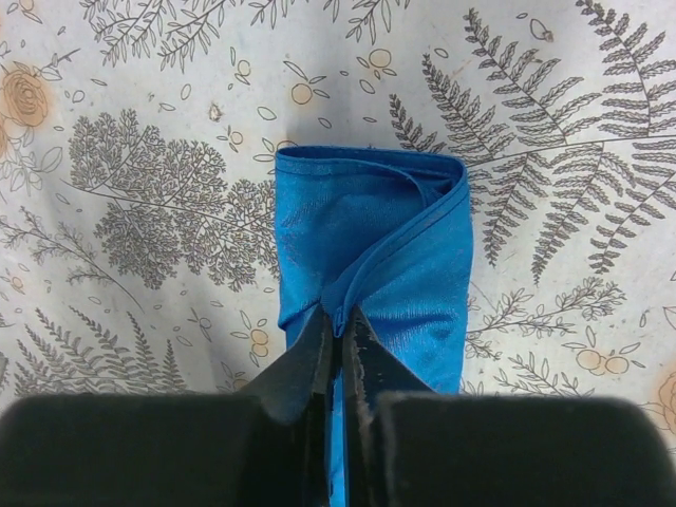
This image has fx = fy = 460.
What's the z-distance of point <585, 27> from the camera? about 0.15 m
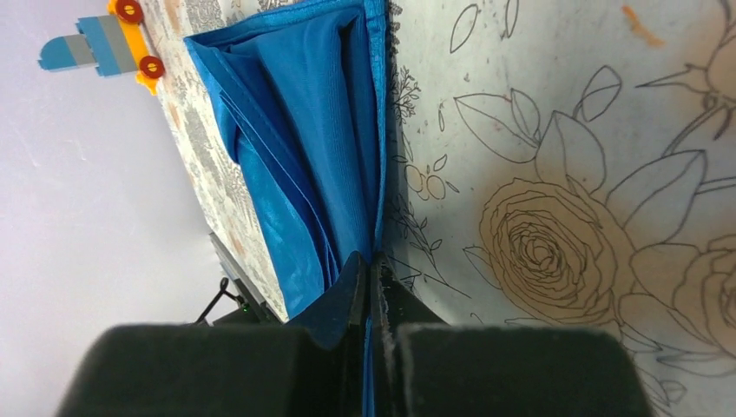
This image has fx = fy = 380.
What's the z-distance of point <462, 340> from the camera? about 0.03 m
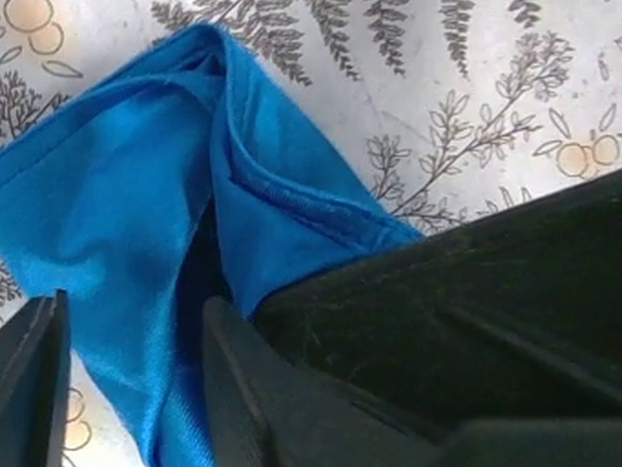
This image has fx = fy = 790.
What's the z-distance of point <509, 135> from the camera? about 0.22 m
